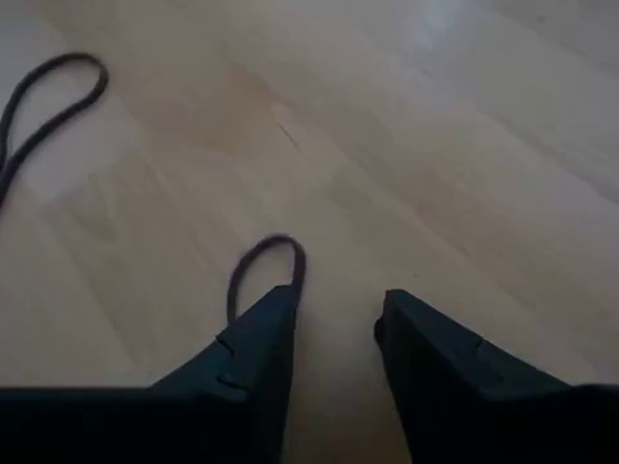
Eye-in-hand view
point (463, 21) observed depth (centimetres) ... 14.8
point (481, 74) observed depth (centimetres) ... 13.7
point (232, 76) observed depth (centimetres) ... 14.3
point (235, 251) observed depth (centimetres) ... 11.7
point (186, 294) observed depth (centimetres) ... 11.2
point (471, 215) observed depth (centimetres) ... 11.7
